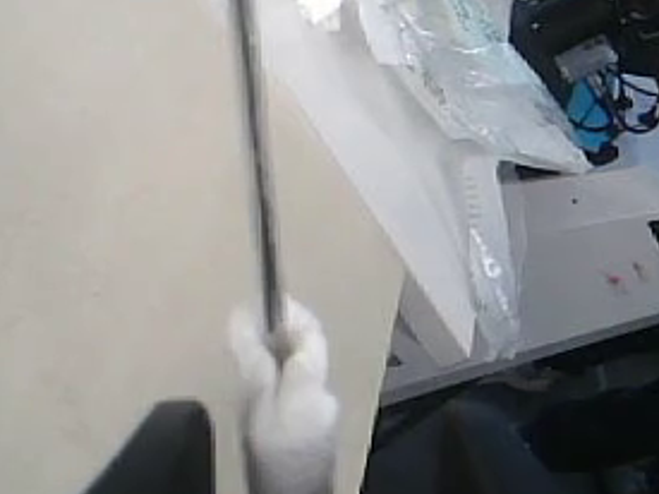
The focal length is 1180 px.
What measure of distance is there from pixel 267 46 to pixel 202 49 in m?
0.071

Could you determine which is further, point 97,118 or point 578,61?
point 578,61

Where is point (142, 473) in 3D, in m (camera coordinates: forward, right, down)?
(0.100, -0.016, 0.019)

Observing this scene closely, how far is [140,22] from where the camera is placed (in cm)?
59.7

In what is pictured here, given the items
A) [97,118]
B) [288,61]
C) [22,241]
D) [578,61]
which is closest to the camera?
[22,241]

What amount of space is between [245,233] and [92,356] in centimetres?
15.6

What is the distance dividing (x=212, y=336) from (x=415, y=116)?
376 millimetres

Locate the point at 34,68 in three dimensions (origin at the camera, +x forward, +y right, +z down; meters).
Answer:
(0.507, -0.128, -0.078)

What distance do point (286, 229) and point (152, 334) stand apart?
0.156m

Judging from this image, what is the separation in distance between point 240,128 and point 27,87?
17.0 centimetres

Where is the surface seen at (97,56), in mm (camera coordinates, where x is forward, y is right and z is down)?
(551, -110, -90)

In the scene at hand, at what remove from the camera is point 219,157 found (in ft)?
2.009

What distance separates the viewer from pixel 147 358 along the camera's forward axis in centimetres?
49.4

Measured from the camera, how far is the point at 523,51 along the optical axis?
1302 millimetres

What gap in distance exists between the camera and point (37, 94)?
19.66 inches

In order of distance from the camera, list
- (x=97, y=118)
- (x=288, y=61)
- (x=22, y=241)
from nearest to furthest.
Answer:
1. (x=22, y=241)
2. (x=97, y=118)
3. (x=288, y=61)

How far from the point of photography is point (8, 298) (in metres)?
0.437

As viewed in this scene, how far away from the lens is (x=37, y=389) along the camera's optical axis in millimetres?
433

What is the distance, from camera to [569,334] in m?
1.638

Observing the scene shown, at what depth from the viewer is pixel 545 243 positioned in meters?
1.592
